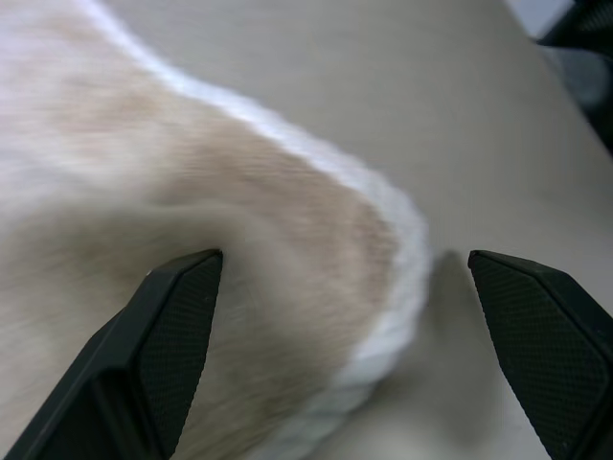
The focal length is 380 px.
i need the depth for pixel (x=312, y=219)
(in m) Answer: 0.099 meters.
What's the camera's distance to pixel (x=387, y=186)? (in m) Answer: 0.114 meters.
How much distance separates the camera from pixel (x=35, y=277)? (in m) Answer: 0.082 meters.
